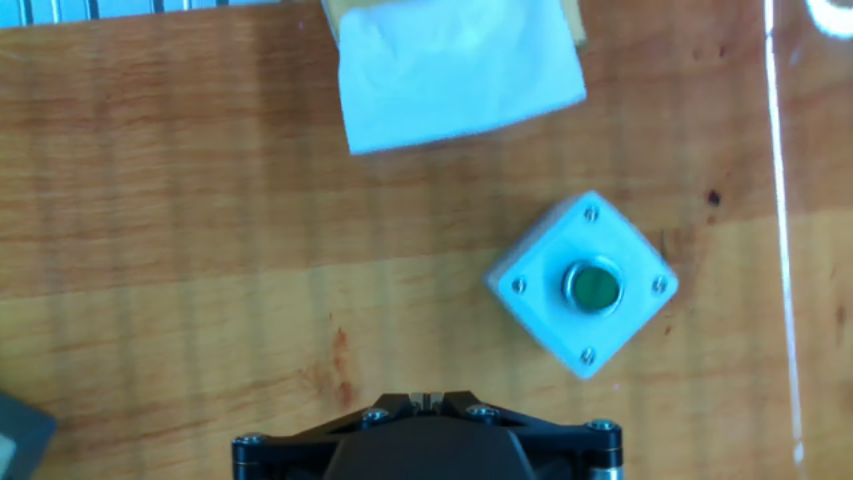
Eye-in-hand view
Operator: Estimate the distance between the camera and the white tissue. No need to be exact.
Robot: 32 cm
